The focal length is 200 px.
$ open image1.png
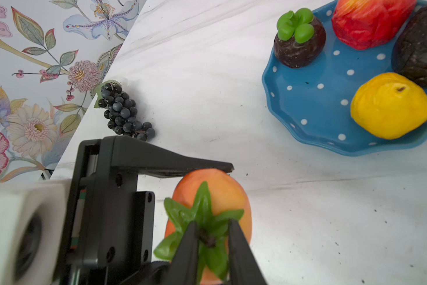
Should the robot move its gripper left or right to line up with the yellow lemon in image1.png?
Right
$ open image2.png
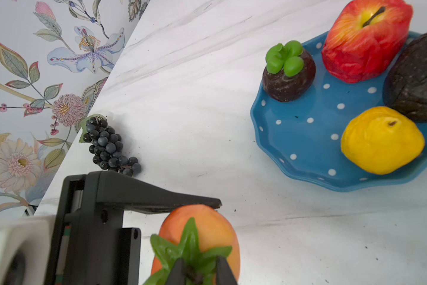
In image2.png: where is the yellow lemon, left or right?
Right
